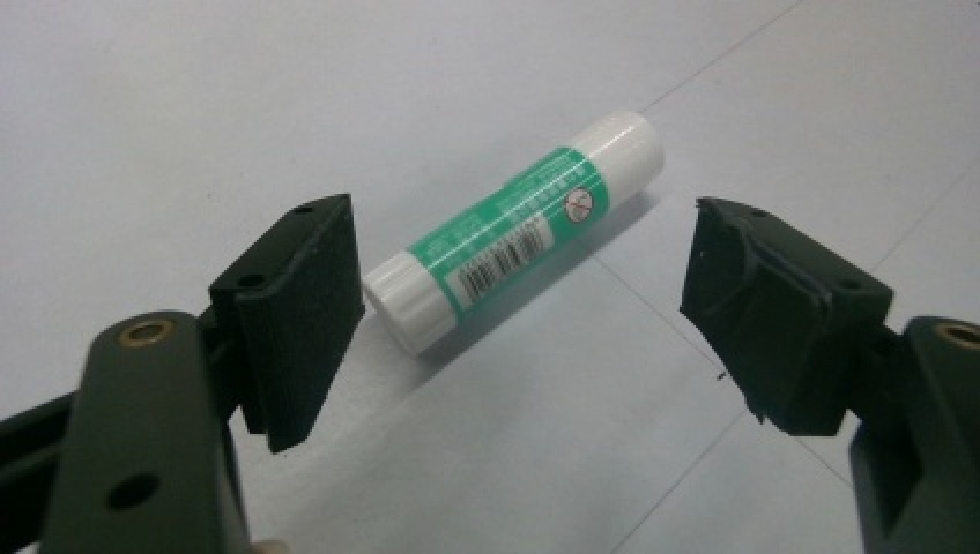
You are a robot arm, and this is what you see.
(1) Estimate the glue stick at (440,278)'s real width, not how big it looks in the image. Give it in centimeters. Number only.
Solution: 2
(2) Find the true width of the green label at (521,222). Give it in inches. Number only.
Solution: 1
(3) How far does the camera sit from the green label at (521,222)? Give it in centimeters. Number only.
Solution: 14
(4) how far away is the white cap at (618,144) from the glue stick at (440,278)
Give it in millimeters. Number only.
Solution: 67
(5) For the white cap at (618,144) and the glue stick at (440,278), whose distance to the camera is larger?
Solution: white cap
